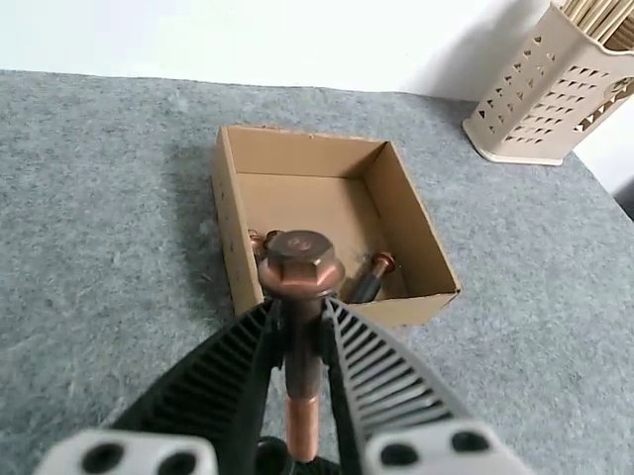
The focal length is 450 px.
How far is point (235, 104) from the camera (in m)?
0.44
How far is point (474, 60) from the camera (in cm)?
54.2
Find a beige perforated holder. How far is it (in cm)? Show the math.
Pixel: (555, 89)
Edges: (508, 161), (596, 42)
Apparent span = √((596 − 508)² + (161 − 42)²) = 148 px
Physical span ≈ 15.2 cm
Depth = focal length × physical span ÷ apparent span = 450 × 15.2 ÷ 148 = 46.2 cm
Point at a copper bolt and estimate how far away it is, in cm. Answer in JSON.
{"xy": [299, 268], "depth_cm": 11.0}
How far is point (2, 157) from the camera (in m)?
0.32
